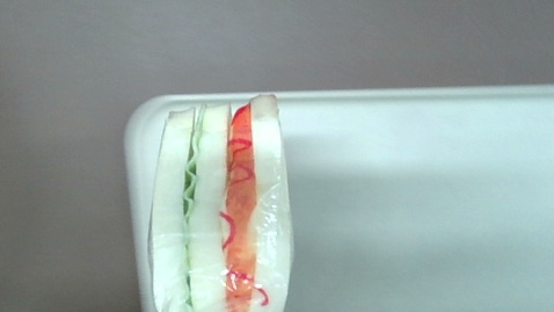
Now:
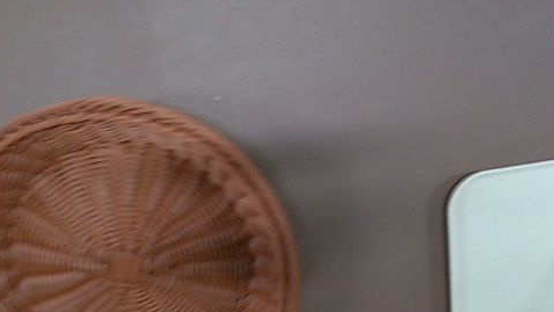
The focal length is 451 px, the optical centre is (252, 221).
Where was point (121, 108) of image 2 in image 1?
out of view
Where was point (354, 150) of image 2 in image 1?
[23, 53]
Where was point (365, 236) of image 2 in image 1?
[44, 168]
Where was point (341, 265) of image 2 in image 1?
[16, 201]
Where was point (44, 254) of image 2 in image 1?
out of view
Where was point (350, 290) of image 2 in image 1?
[29, 236]
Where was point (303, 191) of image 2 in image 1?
out of view
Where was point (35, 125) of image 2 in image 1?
out of view
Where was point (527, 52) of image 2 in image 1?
out of view
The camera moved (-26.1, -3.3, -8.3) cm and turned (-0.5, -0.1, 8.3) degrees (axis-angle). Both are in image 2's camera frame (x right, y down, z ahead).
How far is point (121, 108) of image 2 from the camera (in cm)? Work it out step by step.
Match in image 1: out of view, so can't triangulate
Estimated depth ≈ 32.4 cm
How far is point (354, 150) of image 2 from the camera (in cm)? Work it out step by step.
Match in image 1: (23, 53)
Lens distortion: small
Without the rotation = (23, 53) rotated by (0.5, 0.1, -8.3) degrees = (1, 84)
Shift in x = 1 - 354 = -353 px
Pixels from centre = 1 - 252 = -251 px
Depth = (focal length * move right - pixels from centre * move ahead) / shift = (451 * (-26.1) - (-251) * (-8.3)) / (-353) = (-11771.1 - 2083.3) / (-353) = -13854.4 / (-353) = 39.2 cm
